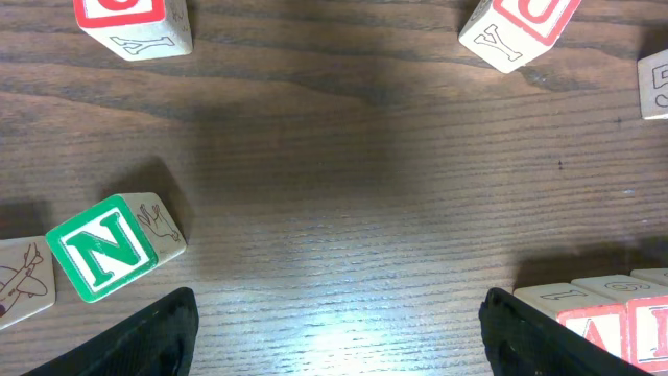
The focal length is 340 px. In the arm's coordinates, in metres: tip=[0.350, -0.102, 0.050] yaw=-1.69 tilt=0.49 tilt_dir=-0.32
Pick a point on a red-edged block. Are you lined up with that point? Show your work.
Red-edged block: pixel (637, 292)
Going straight down, the gripper lands at: (319, 266)
Error right in the image: about 0.134 m
Error up in the image: about -0.008 m
Image right, in the arm's axes = (cos(yaw), sin(yaw)) = (cos(-1.69), sin(-1.69)) = (-0.119, -0.993)
Image up, in the arm's axes = (-sin(yaw), cos(yaw)) = (0.993, -0.119)
Move = error right * image right + error up * image up = 0.134 * (-0.119, -0.993) + (-0.008) * (0.993, -0.119) = (-0.024, -0.132) m
New position = tip + move = (0.350, -0.102) + (-0.024, -0.132) = (0.326, -0.234) m
Length of the move = sqrt((-0.024)^2 + (-0.132)^2) = 0.134 m
Lined up (within 0.02 m)? 0.134 >= 0.02, so no
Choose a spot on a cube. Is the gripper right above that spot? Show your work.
Cube: pixel (140, 27)
Going straight down, the gripper lands at: (319, 266)
Error right in the image: about -0.066 m
Error up in the image: about 0.092 m
Image right, in the arm's axes = (cos(yaw), sin(yaw)) = (cos(-1.69), sin(-1.69)) = (-0.119, -0.993)
Image up, in the arm's axes = (-sin(yaw), cos(yaw)) = (0.993, -0.119)
Move = error right * image right + error up * image up = -0.066 * (-0.119, -0.993) + 0.092 * (0.993, -0.119) = (0.099, 0.055) m
New position = tip + move = (0.350, -0.102) + (0.099, 0.055) = (0.449, -0.047) m
Length of the move = sqrt(0.099^2 + 0.055^2) = 0.113 m
Lined up (within 0.02 m)? 0.113 >= 0.02, so no
